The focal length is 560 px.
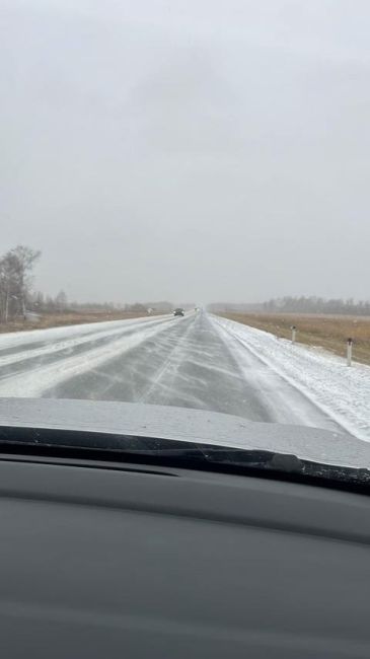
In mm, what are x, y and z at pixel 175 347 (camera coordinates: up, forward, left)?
(-668, 21000, 344)

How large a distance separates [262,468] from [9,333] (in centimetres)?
2876

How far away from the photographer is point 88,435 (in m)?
2.01

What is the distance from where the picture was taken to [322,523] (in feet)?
5.29

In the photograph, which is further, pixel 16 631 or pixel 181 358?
pixel 181 358

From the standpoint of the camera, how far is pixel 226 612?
1378 millimetres

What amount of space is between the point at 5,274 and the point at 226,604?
65.5 meters

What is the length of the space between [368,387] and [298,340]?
19.4 meters

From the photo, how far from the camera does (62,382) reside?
1090cm

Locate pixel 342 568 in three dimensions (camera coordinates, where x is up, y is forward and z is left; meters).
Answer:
(-0.65, 1.51, -0.43)

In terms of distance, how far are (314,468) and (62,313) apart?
79.9m

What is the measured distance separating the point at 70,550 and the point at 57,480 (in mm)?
259

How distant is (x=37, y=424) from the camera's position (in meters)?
2.14

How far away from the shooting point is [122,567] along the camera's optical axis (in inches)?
59.7

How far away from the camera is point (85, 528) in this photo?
5.38ft

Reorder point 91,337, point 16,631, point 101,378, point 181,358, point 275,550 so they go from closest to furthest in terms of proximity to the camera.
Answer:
point 16,631 < point 275,550 < point 101,378 < point 181,358 < point 91,337

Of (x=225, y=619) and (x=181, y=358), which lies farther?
(x=181, y=358)

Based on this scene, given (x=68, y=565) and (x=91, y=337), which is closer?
(x=68, y=565)

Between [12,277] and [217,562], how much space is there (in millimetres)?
65694

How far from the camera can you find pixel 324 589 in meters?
1.45

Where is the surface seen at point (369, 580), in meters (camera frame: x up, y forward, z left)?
(-0.67, 1.49, -0.49)

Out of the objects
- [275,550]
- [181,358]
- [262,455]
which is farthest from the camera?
[181,358]

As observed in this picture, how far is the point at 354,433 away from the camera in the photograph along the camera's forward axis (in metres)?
7.28
